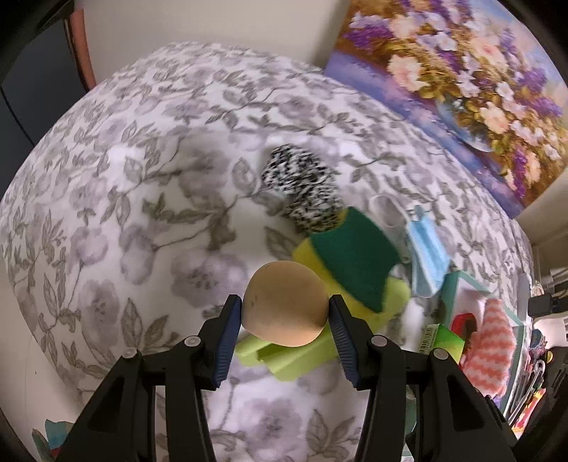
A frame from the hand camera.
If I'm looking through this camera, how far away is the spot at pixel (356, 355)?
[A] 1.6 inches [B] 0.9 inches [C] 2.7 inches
[C]
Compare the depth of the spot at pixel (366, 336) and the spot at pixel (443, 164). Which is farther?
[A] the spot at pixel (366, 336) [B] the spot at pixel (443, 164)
[B]
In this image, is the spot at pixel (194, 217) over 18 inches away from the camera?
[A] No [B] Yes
[A]
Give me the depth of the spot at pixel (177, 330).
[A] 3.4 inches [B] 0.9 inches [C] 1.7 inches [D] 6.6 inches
[D]
